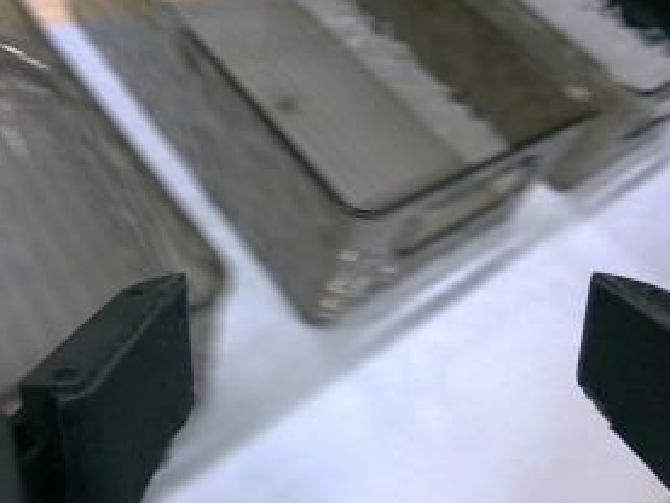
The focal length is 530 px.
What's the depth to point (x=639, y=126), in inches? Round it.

12 inches

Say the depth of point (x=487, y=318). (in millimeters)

253 millimeters

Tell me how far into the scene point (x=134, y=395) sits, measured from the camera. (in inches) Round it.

3 inches

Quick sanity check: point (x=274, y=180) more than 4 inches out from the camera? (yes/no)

yes

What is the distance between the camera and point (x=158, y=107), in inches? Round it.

10 inches

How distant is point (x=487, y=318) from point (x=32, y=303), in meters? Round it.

0.20 meters

